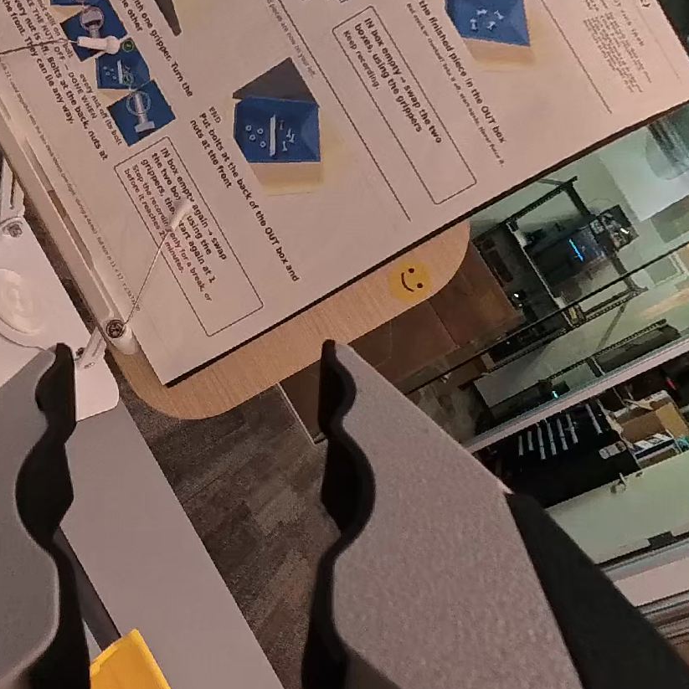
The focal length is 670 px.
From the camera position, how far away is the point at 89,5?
0.430 m

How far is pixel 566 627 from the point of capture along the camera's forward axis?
0.078 metres

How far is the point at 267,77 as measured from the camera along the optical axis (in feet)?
1.427

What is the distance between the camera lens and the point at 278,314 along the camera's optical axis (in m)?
0.423

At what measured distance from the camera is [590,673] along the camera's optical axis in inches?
2.86

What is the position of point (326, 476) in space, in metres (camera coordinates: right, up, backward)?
(-0.004, -0.022, -0.107)

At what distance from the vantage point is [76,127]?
42.0 cm

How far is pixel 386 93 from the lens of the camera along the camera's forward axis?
0.439m

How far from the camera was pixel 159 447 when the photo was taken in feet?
6.210

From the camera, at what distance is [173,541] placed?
0.564 meters
